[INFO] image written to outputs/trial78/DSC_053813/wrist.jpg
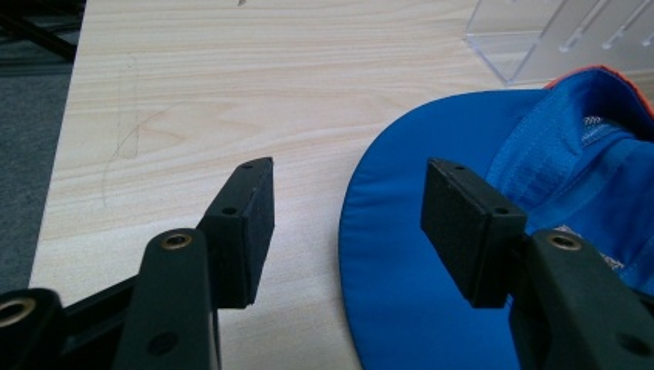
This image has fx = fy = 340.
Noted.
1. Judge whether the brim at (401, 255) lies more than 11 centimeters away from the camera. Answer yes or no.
yes
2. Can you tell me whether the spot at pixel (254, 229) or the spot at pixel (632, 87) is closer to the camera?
The spot at pixel (254, 229) sits closer.
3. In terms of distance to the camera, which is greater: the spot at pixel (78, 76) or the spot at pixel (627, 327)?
The spot at pixel (78, 76) is the more distant one.
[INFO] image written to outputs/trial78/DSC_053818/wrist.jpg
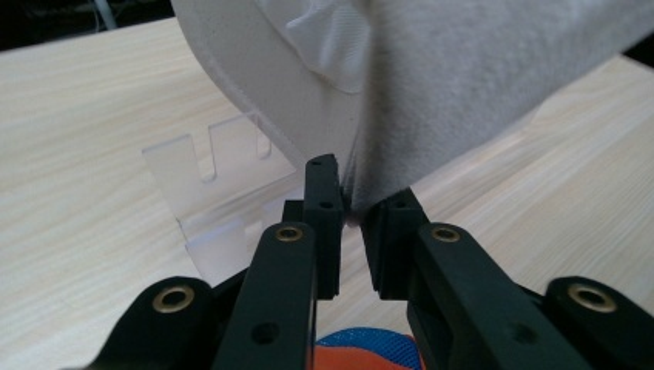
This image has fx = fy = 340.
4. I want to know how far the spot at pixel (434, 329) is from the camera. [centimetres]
The camera is 7.4 centimeters from the spot at pixel (434, 329).
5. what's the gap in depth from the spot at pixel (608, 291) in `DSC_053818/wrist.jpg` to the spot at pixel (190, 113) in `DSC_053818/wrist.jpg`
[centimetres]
It's 23.1 centimeters deeper.
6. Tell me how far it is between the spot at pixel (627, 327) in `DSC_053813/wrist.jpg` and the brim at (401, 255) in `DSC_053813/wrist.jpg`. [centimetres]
Straight line: 10.5 centimeters.
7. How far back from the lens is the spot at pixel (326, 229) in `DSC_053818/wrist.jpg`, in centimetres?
Estimated at 8.3 centimeters.
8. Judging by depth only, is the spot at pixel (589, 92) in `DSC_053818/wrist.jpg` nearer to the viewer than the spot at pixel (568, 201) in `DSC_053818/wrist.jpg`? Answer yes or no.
no
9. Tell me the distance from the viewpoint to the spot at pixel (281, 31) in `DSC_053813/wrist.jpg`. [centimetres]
That's 25.3 centimeters.
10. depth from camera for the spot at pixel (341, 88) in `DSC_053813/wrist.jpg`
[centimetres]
That's 22.2 centimeters.
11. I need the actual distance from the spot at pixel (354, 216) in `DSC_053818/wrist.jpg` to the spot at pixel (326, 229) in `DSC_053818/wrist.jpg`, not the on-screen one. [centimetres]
My estimate is 1.9 centimeters.
